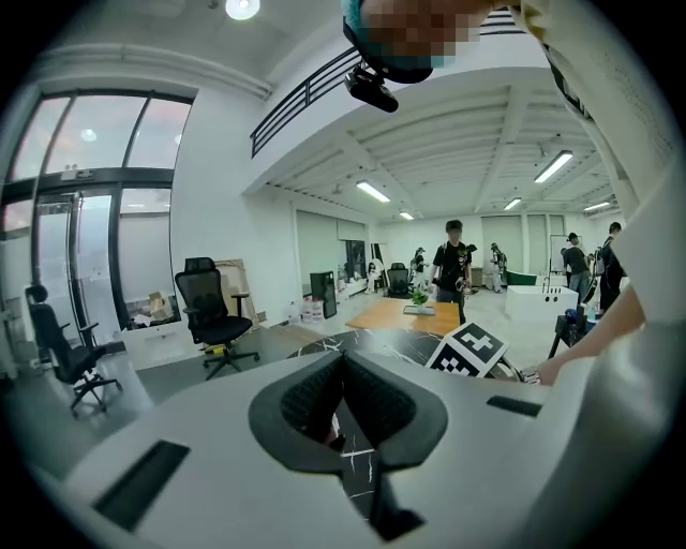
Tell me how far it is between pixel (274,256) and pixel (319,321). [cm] I'd say 155.6 centimetres.
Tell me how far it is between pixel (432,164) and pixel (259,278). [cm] I'd say 332.3 centimetres.
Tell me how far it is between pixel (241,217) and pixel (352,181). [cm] I'd say 200.1 centimetres.
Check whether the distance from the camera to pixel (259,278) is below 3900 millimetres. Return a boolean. True
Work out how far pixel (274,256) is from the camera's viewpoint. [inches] I'd estimate 113.8 inches.
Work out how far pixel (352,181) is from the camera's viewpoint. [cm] That's 264.8 centimetres.
